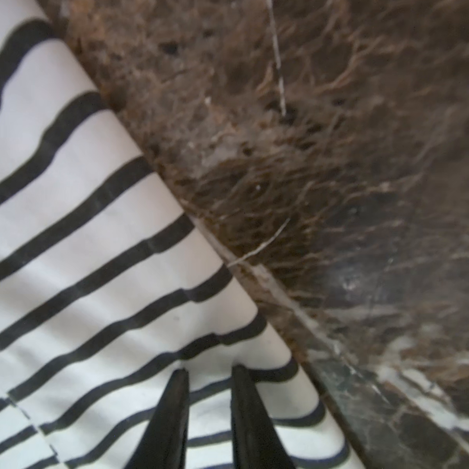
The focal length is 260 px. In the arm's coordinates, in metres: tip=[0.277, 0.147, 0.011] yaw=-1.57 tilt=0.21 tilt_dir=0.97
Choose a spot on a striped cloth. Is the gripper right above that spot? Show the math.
Striped cloth: at (34, 284)
Going straight down, the gripper lands at: (210, 383)
Gap right in the picture ≈ -0.056 m
Gap up in the picture ≈ 0.037 m
Picture right, in the arm's axes = (cos(yaw), sin(yaw)) = (cos(-1.57), sin(-1.57)) = (0.001, -1.000)
Picture up, in the arm's axes = (-sin(yaw), cos(yaw)) = (1.000, 0.001)
Move = gap right × picture right + gap up × picture up = -0.056 × (0.001, -1.000) + 0.037 × (1.000, 0.001) = (0.037, 0.056) m
Goal = tip + move = (0.277, 0.147) + (0.037, 0.056) = (0.314, 0.203) m
Distance to move = √(0.037² + 0.056²) = 0.067 m
Lined up (within 0.02 m)? 0.067 ≥ 0.02, so no
